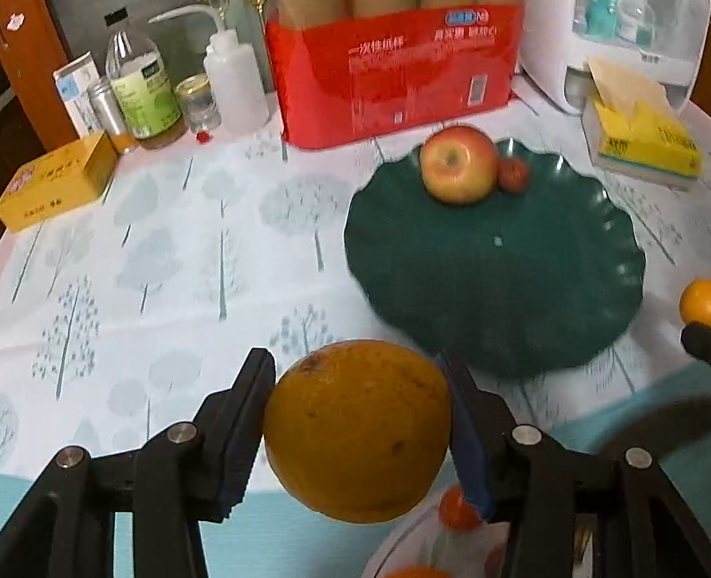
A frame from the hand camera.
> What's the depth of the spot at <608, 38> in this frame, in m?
0.316
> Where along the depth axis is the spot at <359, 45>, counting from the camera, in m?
0.302
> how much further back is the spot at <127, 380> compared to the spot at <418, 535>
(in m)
0.071
